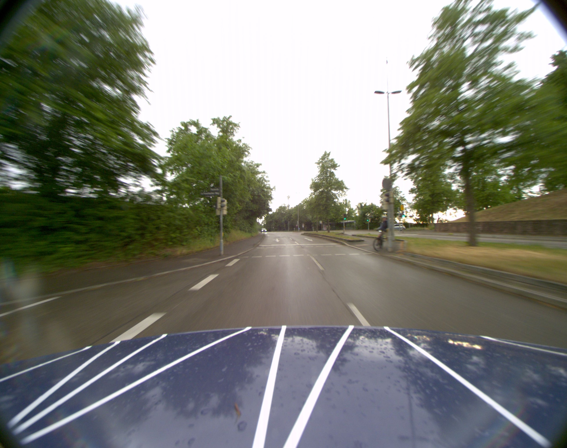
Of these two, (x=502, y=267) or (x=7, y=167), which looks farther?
(x=7, y=167)

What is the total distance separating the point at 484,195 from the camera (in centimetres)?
3236

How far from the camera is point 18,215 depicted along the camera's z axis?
591cm

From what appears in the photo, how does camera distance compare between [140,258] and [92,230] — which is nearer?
[92,230]

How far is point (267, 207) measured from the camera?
31221mm

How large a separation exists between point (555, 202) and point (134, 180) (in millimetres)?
32155

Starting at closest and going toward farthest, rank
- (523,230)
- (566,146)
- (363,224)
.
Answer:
(566,146) < (523,230) < (363,224)

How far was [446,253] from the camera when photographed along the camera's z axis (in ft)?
26.1

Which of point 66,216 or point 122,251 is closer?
point 66,216

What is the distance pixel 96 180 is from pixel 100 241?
304cm

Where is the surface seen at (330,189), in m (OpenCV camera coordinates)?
(6.41, -5.05, 27.70)

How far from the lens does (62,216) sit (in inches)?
284

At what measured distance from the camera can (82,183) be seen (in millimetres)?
7044

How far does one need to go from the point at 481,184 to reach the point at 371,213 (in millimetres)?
22323

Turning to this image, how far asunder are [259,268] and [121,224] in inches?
226

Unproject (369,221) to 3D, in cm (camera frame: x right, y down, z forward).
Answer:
(2316, -134, 5461)

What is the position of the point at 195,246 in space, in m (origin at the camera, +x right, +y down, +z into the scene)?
(-5.11, 1.14, 11.39)

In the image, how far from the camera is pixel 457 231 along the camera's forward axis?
75.2 feet

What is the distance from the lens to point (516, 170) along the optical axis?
582 cm

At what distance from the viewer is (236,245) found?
1550 centimetres

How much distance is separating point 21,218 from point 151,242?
364 centimetres

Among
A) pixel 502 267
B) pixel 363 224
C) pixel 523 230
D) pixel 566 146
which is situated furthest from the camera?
pixel 363 224

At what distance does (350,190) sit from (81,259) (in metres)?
25.9
